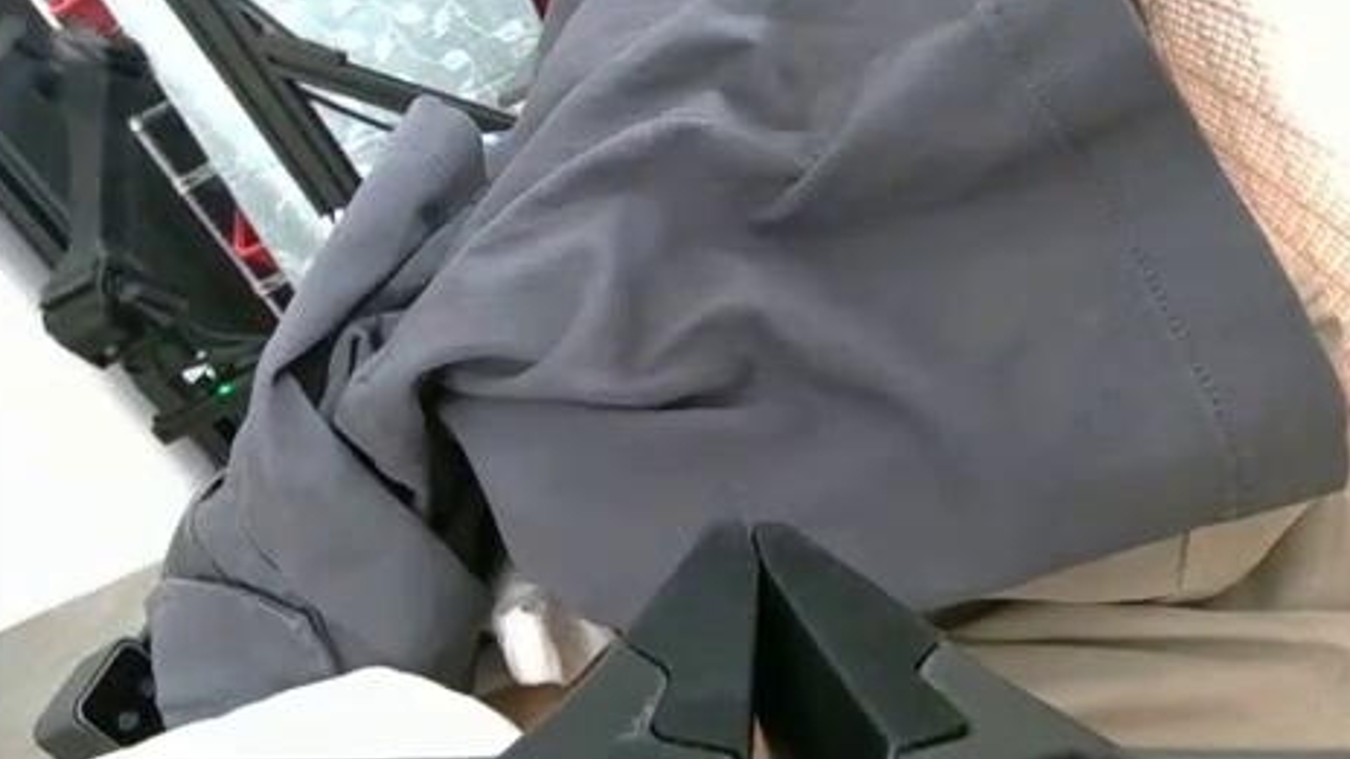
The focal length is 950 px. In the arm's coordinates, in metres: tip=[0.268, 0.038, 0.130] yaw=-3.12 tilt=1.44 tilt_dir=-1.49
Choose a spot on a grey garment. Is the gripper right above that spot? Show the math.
Grey garment: at (830, 312)
Going straight down, the gripper lands: below the picture
Gap right in the picture ≈ 0.016 m
Gap up in the picture ≈ 0.127 m
Picture right, in the arm's axes = (cos(yaw), sin(yaw)) = (cos(-3.12), sin(-3.12)) = (-1.000, -0.022)
Picture up, in the arm's axes = (-sin(yaw), cos(yaw)) = (0.022, -1.000)
Move = gap right × picture right + gap up × picture up = 0.016 × (-1.000, -0.022) + 0.127 × (0.022, -1.000) = (-0.013, -0.127) m
Target = tip + move = (0.268, 0.038) + (-0.013, -0.127) = (0.255, -0.089) m
Length of the move = √((-0.013)² + (-0.127)²) = 0.128 m
Lined up (within 0.02 m)? 0.128 ≥ 0.02, so no
